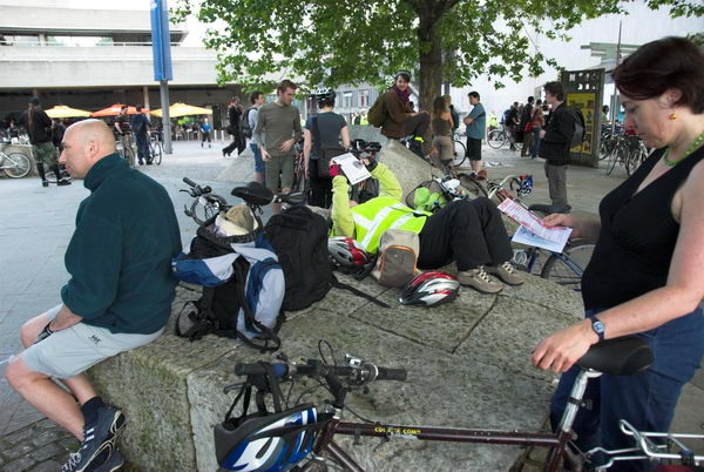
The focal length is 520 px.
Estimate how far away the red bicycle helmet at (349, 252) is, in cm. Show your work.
Endpoints: (329, 253), (369, 253)
Physical size ≈ 32.9 cm
Size in the image = 369 - 329 = 40 px
Depth = focal length × physical size / size in the image = 520 × 32.9 / 40 = 427.7 cm
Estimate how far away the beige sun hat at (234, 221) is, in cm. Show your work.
Endpoints: (216, 229), (254, 214)
Physical size ≈ 26.0 cm
Size in the image = √((254 - 216)² + (229 - 214)²) = 41 px
Depth = focal length × physical size / size in the image = 520 × 26.0 / 41 = 329.8 cm
